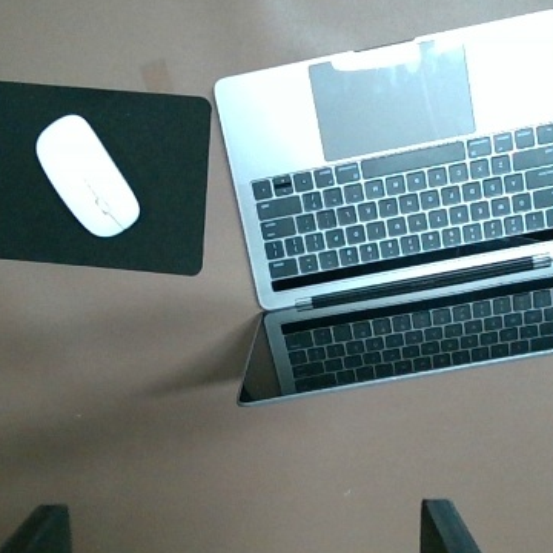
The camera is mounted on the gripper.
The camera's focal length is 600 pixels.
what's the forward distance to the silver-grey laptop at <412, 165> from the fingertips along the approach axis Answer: For the fingertips to be even with the silver-grey laptop at <412, 165>, the arm must advance 0.378 meters.
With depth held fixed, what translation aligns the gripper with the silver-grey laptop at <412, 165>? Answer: The lateral and vertical move bringing the gripper in line with the silver-grey laptop at <412, 165> is 0.122 meters to the right and 0.141 meters up.
